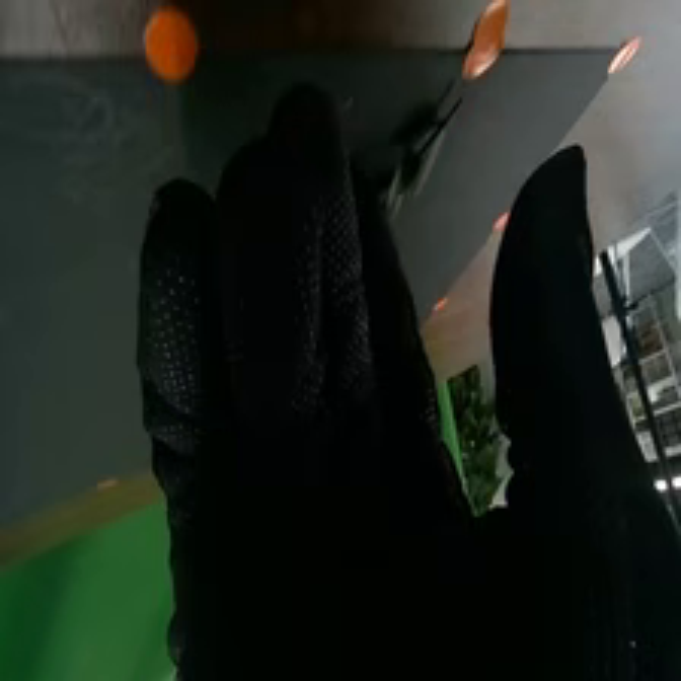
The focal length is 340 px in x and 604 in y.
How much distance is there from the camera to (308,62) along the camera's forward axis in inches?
4.40

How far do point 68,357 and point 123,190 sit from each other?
91 mm

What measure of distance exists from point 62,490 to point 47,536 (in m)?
0.110

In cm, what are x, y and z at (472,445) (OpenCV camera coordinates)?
(107.7, 50.4, 286.7)

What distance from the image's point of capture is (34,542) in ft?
1.196

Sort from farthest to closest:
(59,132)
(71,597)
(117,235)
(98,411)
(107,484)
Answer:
(71,597) → (107,484) → (98,411) → (117,235) → (59,132)

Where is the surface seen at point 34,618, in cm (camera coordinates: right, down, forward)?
(-93.3, 47.7, 103.2)

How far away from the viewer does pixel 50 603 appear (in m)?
1.049

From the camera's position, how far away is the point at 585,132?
205 mm

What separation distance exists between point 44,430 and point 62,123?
175mm

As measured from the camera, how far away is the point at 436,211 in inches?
8.09

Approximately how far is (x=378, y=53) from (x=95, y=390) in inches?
7.76

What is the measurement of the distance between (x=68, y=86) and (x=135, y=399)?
0.541 feet

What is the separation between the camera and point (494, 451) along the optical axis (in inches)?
115.31

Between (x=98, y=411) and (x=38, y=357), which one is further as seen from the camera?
(x=98, y=411)

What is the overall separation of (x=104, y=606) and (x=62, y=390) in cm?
118.1

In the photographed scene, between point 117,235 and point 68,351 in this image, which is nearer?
point 117,235

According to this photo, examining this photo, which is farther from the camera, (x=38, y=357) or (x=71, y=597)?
(x=71, y=597)

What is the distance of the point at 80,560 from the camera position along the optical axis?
42.90 inches

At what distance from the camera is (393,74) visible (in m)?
0.127

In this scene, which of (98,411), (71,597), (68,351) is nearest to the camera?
(68,351)

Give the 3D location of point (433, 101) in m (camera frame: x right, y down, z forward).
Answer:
(0.037, -0.056, 0.144)

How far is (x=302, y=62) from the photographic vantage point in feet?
0.364
